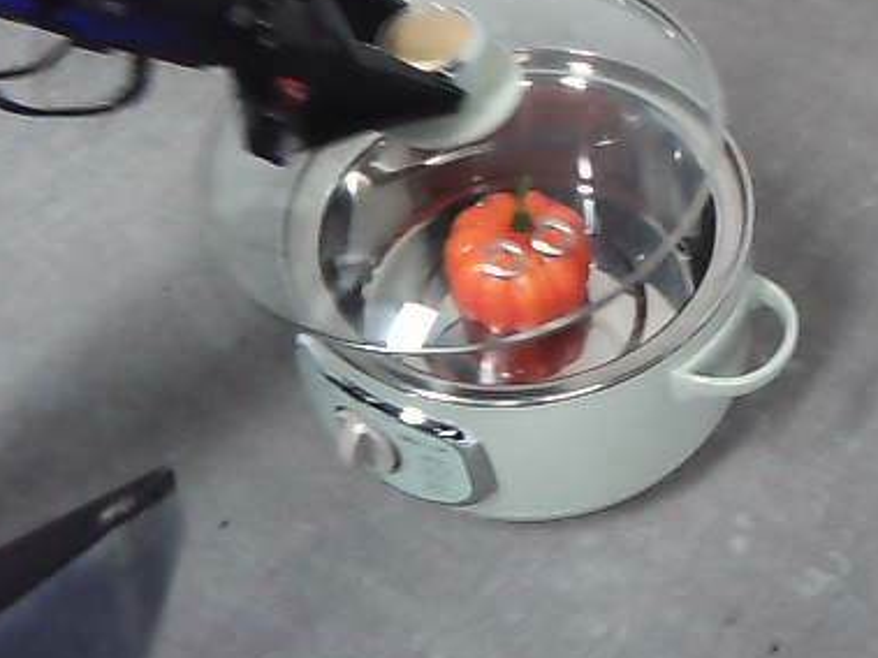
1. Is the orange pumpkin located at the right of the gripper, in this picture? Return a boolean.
false
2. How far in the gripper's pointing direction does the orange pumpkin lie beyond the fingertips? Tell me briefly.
Roughly 15.4 inches.
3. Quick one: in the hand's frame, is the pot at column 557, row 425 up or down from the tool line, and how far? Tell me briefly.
It's 6.0 inches down.
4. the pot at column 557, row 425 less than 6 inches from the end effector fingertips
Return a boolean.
false
